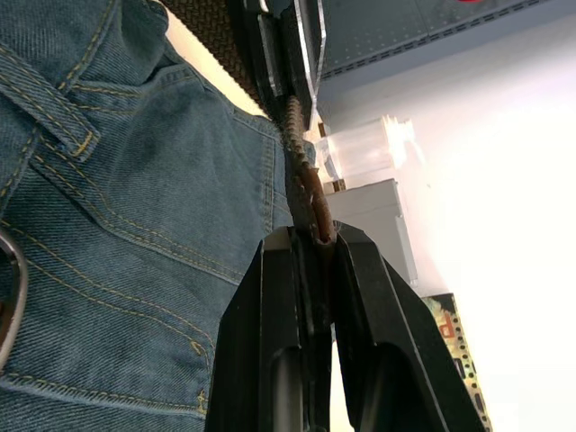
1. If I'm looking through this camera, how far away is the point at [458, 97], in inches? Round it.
Estimated at 31 inches.
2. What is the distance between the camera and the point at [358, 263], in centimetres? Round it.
Roughly 7 centimetres.
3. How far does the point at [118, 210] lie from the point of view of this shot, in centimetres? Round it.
Estimated at 17 centimetres.
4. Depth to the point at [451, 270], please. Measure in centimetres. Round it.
Roughly 69 centimetres from the viewpoint.
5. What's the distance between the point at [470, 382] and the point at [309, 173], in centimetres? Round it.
It comes to 66 centimetres.
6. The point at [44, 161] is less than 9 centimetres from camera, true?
nope
